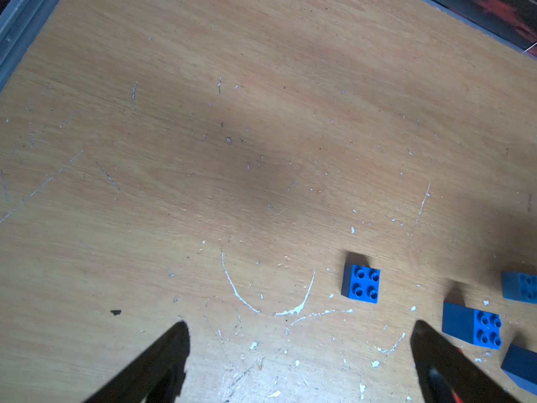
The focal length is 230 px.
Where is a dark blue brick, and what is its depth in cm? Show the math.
Position in the image: (360, 286)
Endpoints: (343, 280), (378, 286)
Size in pixels = √((378 - 343)² + (286 - 280)²) = 36 px
Real size ≈ 3.7 cm
Distance from the camera = focal length · real size / size in pixels = 230 · 3.7 / 36 = 23.6 cm
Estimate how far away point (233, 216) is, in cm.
23.6
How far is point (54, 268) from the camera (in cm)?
19.7
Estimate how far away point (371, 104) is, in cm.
29.8
